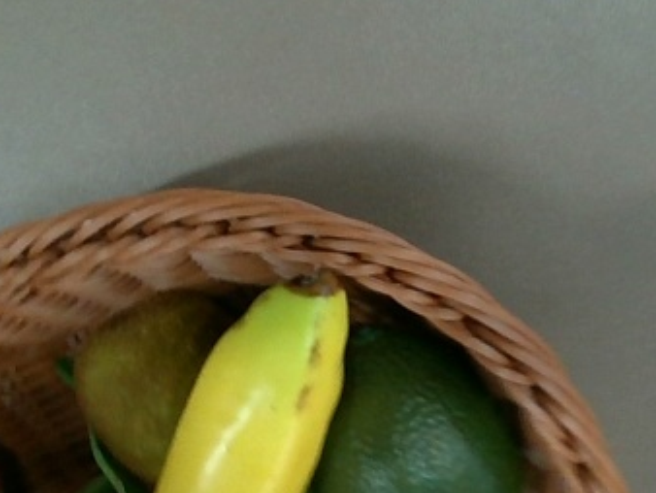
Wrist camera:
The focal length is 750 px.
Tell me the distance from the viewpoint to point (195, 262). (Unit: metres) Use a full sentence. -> Point (195, 262) has a depth from the camera of 0.225m.
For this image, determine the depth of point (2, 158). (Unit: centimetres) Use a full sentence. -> Relative to the camera, point (2, 158) sits at a depth of 27.7cm.
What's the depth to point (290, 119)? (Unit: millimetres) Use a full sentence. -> From the lens, point (290, 119) is about 260mm away.
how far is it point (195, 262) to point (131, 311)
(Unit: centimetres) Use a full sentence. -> The distance separating point (195, 262) and point (131, 311) is roughly 2.8cm.
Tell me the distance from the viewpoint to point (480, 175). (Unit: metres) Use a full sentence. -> From the lens, point (480, 175) is about 0.255m away.
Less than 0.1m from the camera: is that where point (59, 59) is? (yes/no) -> no
